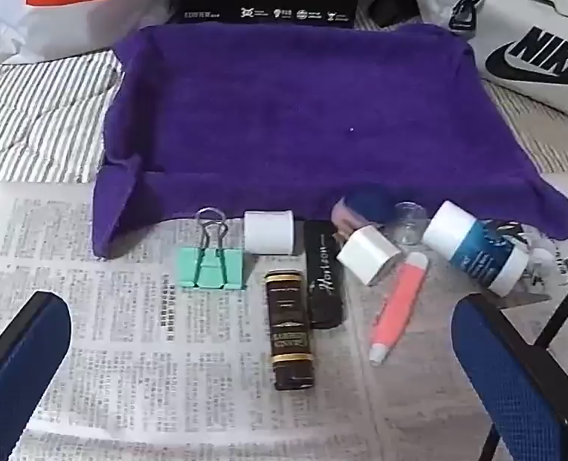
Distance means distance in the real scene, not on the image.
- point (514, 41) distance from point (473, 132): 11.7 cm
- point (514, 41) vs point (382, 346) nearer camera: point (382, 346)
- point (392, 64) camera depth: 44.0 cm
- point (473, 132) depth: 39.3 cm
